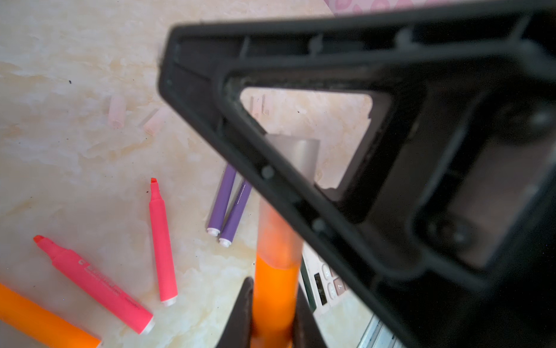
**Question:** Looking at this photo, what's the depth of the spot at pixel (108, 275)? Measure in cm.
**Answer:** Maybe 17.8 centimetres.

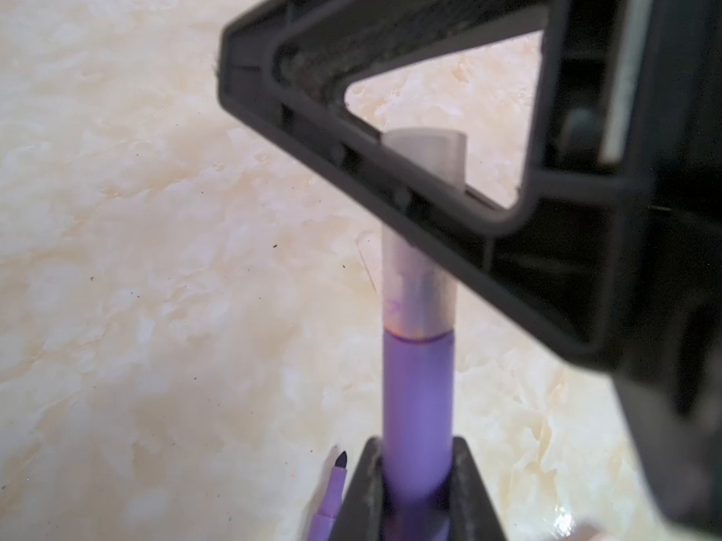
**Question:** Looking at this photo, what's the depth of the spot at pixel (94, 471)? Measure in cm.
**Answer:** Maybe 19.8 centimetres.

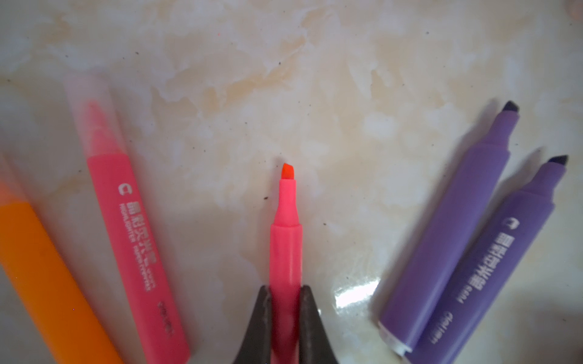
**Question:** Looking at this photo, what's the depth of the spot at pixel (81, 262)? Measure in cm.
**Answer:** Maybe 9.8 centimetres.

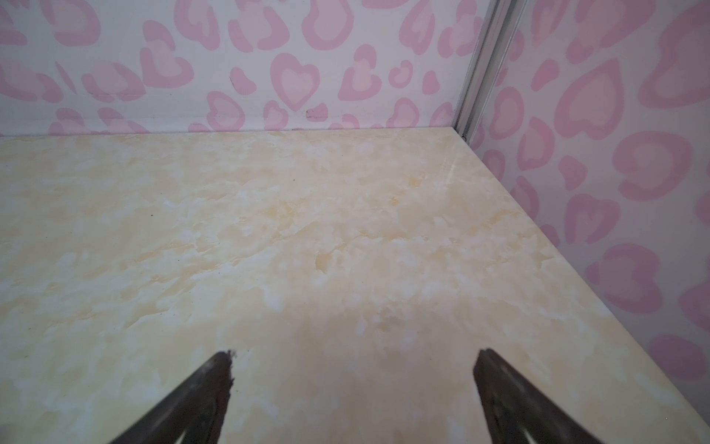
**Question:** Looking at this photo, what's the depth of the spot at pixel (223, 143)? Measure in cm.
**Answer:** Maybe 35.7 centimetres.

